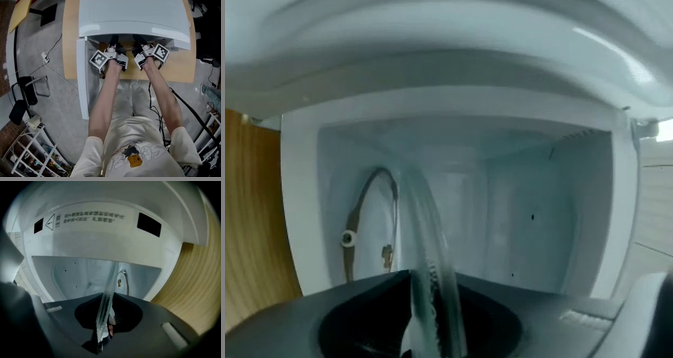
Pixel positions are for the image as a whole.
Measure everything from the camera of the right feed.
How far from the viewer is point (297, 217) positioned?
58 mm

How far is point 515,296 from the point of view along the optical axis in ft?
0.199

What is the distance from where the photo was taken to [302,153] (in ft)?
0.192

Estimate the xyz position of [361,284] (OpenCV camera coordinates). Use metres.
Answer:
(-0.043, 0.056, 0.065)

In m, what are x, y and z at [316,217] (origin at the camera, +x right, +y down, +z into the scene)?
(-0.064, 0.018, 0.061)

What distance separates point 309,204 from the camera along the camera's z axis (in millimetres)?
60

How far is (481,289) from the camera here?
6.7cm

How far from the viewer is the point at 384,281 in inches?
2.92

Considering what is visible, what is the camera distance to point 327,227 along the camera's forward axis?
0.066 metres

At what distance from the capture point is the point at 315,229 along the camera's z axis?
6.1 cm

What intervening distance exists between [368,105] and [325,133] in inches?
1.07

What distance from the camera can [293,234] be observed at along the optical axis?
5.7 centimetres

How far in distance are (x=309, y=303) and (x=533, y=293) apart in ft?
0.320

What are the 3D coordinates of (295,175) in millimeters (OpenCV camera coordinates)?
(-75, -4, 58)
